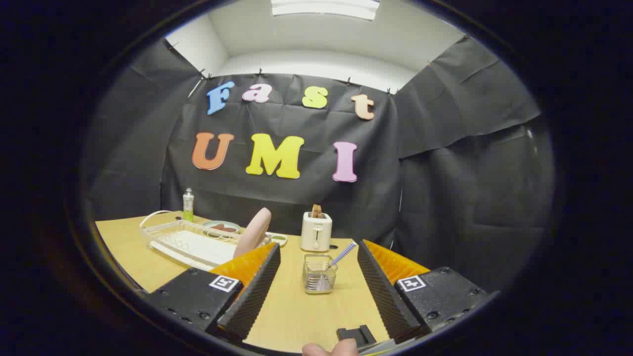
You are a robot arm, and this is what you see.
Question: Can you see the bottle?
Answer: yep

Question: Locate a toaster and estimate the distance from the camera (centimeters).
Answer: (316, 231), 61.6 centimeters

